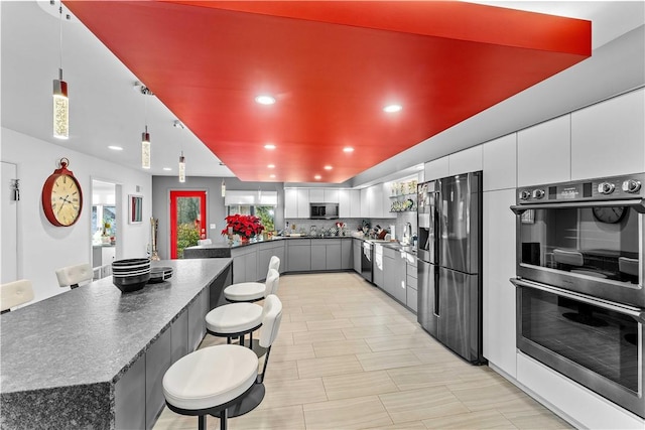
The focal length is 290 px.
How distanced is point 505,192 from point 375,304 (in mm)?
2841

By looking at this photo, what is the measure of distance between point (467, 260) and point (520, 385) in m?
1.12

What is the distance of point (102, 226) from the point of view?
6.87 metres

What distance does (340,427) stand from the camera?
2.02m

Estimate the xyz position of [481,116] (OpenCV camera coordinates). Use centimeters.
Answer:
(133, -83, 241)

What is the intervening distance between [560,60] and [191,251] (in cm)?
414

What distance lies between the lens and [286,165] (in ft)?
15.0

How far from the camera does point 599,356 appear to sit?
71.9 inches

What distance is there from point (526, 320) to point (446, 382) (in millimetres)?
865

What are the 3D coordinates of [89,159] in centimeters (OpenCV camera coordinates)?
(-413, -98, 509)

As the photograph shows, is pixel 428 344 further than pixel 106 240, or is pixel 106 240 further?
pixel 106 240

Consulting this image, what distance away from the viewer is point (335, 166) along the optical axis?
15.2 ft

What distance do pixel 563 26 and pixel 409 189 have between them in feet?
13.8

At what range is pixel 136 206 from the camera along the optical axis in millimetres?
6809

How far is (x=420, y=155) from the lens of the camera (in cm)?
398

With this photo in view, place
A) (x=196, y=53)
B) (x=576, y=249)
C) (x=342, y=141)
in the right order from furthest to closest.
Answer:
(x=342, y=141) → (x=576, y=249) → (x=196, y=53)

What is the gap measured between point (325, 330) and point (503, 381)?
1941mm

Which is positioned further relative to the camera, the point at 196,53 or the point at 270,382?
the point at 270,382

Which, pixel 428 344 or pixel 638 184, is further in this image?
pixel 428 344

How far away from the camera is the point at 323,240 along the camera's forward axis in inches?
288

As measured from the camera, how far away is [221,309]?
2.38 metres

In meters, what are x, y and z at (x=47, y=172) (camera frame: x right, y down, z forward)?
(-4.01, -0.62, 4.20)

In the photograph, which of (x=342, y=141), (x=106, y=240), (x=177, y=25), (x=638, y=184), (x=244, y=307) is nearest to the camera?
(x=177, y=25)
